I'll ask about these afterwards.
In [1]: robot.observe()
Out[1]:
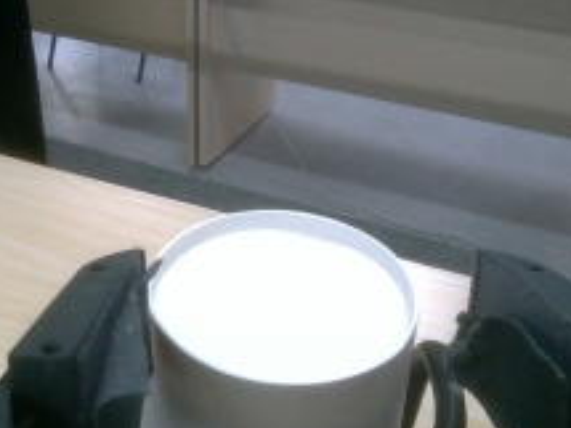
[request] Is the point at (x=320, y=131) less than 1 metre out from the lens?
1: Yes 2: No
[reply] 2
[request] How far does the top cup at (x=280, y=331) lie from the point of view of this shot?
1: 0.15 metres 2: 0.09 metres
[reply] 2
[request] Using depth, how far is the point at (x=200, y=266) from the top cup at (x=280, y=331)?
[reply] 0.02 metres.
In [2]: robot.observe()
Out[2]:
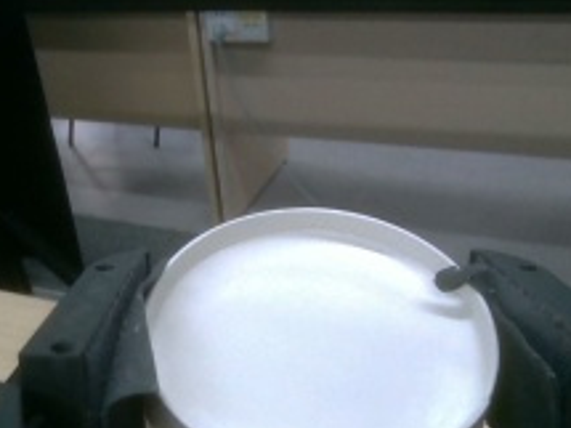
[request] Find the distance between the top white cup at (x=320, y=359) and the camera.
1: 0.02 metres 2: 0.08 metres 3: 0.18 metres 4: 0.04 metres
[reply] 2
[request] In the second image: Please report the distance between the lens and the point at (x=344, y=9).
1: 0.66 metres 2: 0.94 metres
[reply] 2
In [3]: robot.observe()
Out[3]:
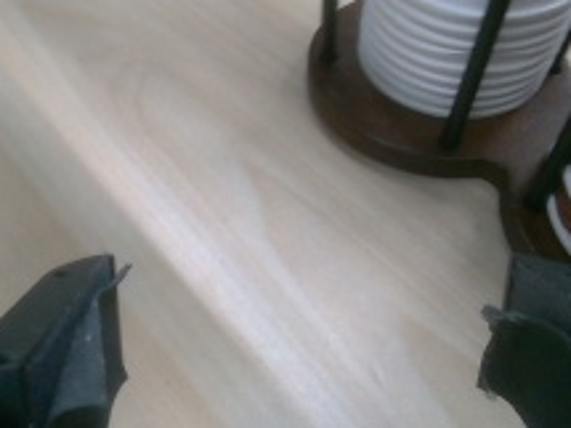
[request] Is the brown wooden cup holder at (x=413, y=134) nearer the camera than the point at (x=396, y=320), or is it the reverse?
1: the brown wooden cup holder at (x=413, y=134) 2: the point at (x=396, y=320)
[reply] 2
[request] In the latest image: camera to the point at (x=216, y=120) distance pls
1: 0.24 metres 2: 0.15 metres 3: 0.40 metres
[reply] 1
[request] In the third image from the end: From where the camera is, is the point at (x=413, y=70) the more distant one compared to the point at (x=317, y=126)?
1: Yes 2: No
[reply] 2
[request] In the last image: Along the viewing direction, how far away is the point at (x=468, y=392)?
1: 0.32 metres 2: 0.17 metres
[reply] 2
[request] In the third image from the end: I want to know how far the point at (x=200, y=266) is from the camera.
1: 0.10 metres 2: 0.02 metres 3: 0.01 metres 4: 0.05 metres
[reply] 1
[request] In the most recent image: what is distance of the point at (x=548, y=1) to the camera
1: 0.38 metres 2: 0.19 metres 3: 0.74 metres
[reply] 2
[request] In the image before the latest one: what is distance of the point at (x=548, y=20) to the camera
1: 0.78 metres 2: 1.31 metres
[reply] 2
